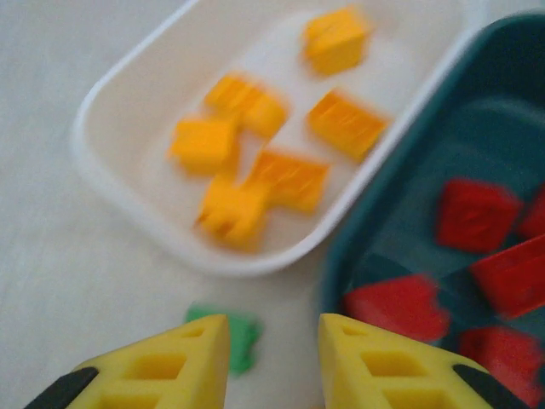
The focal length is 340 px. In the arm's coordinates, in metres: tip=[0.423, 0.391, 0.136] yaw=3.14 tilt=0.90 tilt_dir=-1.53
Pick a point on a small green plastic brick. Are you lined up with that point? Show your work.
Small green plastic brick: at (244, 325)
Going straight down, the gripper lands at: (285, 348)
Error right in the picture ≈ -0.022 m
Error up in the picture ≈ 0.011 m
Picture right, in the arm's axes = (cos(yaw), sin(yaw)) = (cos(3.14), sin(3.14)) = (-1.000, 0.002)
Picture up, in the arm's axes = (-sin(yaw), cos(yaw)) = (-0.002, -1.000)
Move = error right × picture right + error up × picture up = -0.022 × (-1.000, 0.002) + 0.011 × (-0.002, -1.000) = (0.022, -0.011) m
Target = tip + move = (0.423, 0.391) + (0.022, -0.011) = (0.445, 0.380) m
Distance to move = √(0.022² + (-0.011)²) = 0.025 m
Lined up (within 0.02 m)? 0.025 ≥ 0.02, so no
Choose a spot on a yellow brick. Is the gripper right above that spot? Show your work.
Yellow brick: at (349, 125)
Going straight down, the gripper lands at: (285, 348)
Error right in the picture ≈ 0.048 m
Error up in the picture ≈ 0.136 m
Picture right, in the arm's axes = (cos(yaw), sin(yaw)) = (cos(3.14), sin(3.14)) = (-1.000, 0.002)
Picture up, in the arm's axes = (-sin(yaw), cos(yaw)) = (-0.002, -1.000)
Move = error right × picture right + error up × picture up = 0.048 × (-1.000, 0.002) + 0.136 × (-0.002, -1.000) = (-0.048, -0.136) m
Target = tip + move = (0.423, 0.391) + (-0.048, -0.136) = (0.375, 0.255) m
Distance to move = √((-0.048)² + (-0.136)²) = 0.144 m
Lined up (within 0.02 m)? 0.144 ≥ 0.02, so no
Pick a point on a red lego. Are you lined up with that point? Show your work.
Red lego: at (478, 210)
Going straight down, the gripper lands at: (285, 348)
Error right in the picture ≈ 0.115 m
Error up in the picture ≈ 0.071 m
Picture right, in the arm's axes = (cos(yaw), sin(yaw)) = (cos(3.14), sin(3.14)) = (-1.000, 0.002)
Picture up, in the arm's axes = (-sin(yaw), cos(yaw)) = (-0.002, -1.000)
Move = error right × picture right + error up × picture up = 0.115 × (-1.000, 0.002) + 0.071 × (-0.002, -1.000) = (-0.115, -0.071) m
Target = tip + move = (0.423, 0.391) + (-0.115, -0.071) = (0.308, 0.320) m
Distance to move = √((-0.115)² + (-0.071)²) = 0.135 m
Lined up (within 0.02 m)? 0.135 ≥ 0.02, so no
